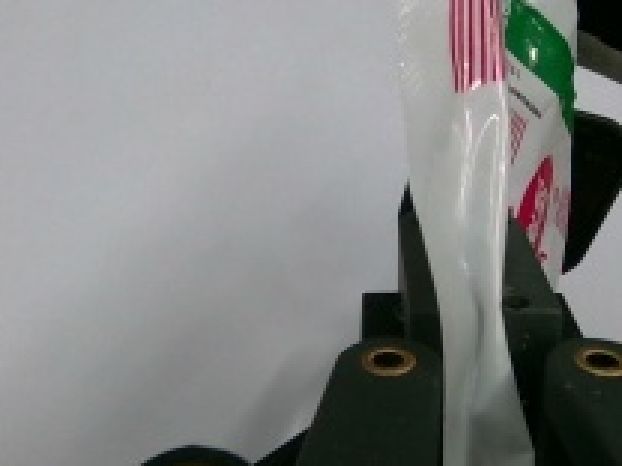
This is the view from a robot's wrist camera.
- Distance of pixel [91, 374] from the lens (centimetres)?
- Roughly 31 centimetres from the viewpoint.
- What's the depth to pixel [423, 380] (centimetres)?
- It's about 7 centimetres away.
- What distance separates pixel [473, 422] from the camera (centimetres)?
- Approximately 8 centimetres.
